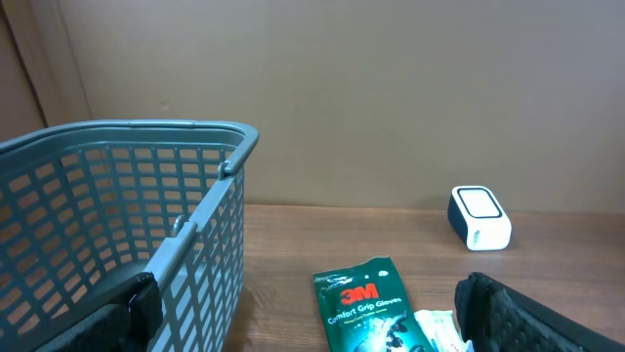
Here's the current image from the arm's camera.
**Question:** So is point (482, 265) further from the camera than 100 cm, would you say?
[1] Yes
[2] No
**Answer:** [2] No

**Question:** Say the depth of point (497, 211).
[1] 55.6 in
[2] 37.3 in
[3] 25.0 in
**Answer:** [3] 25.0 in

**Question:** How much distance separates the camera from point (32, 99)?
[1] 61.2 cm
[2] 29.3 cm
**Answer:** [1] 61.2 cm

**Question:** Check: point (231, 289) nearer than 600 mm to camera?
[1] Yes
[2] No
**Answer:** [1] Yes

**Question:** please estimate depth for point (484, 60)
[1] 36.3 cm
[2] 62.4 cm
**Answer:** [2] 62.4 cm

